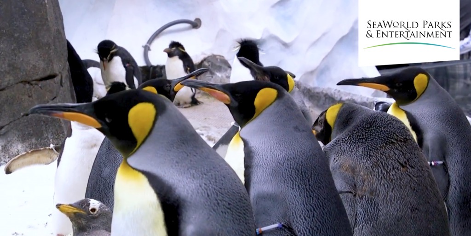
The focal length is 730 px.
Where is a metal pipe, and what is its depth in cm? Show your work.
Location: (163, 27)
Endpoints: (144, 50), (198, 18)
Size in pixels = √((198 − 144)² + (50 − 18)²) = 63 px
Real size ≈ 38.0 cm
Depth = focal length × real size / size in pixels = 730 × 38.0 / 63 = 440.3 cm
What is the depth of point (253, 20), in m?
4.515
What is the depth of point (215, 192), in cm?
167.3
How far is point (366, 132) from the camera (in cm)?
198.5
